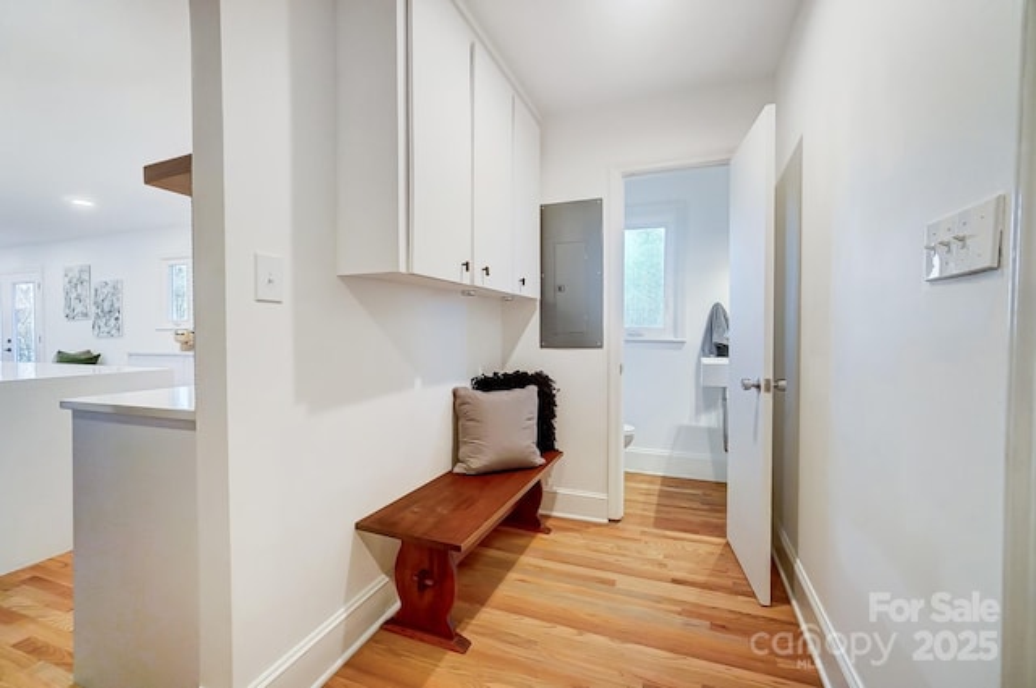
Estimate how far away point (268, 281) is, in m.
1.18
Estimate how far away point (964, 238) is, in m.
0.72
